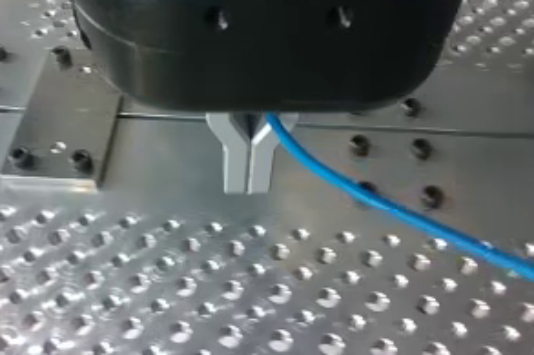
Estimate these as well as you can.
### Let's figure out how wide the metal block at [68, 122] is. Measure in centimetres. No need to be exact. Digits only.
5

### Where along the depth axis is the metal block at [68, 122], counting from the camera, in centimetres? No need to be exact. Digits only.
30

